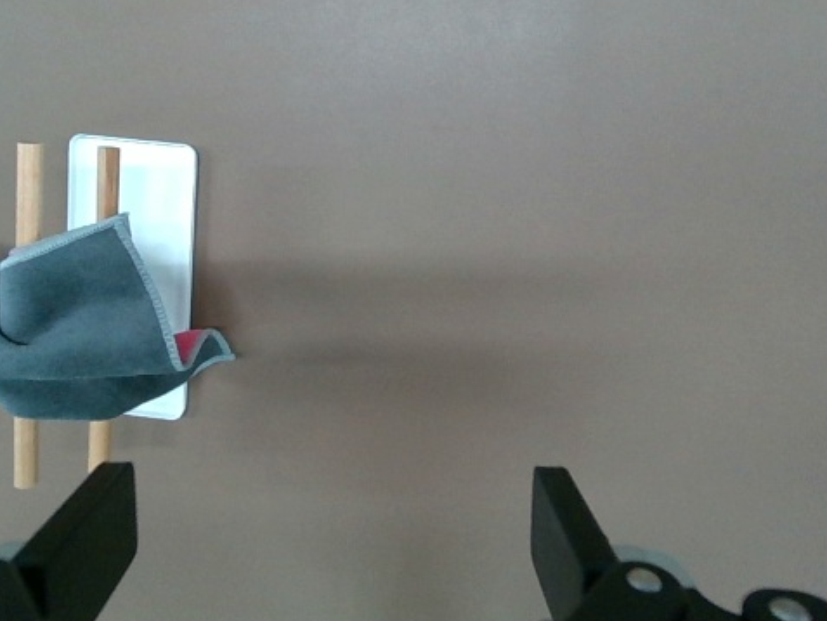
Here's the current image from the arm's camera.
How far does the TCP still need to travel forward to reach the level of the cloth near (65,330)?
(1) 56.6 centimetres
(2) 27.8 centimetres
(2)

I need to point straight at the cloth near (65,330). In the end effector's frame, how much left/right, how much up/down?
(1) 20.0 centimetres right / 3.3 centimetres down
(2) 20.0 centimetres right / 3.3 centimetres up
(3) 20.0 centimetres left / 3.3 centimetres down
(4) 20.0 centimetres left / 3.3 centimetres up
(3)

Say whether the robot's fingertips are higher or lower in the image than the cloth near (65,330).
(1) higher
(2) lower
(2)

